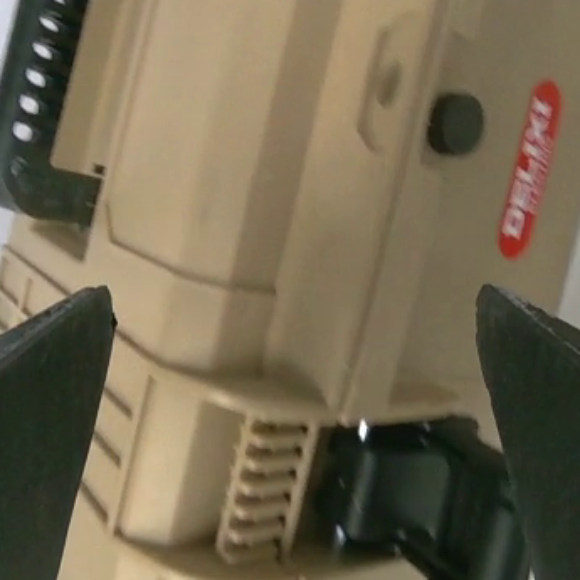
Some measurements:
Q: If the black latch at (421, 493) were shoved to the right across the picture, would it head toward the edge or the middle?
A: The edge.
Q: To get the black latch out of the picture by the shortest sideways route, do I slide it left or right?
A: Right.
